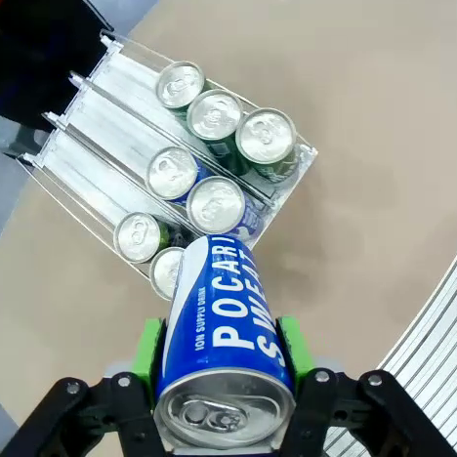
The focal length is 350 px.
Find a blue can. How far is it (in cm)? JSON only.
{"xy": [225, 397], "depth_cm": 10.8}
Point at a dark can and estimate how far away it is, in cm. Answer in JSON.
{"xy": [266, 134], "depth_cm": 30.1}
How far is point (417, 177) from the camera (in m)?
0.397
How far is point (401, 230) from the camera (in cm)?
39.7
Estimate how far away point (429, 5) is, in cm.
40.2
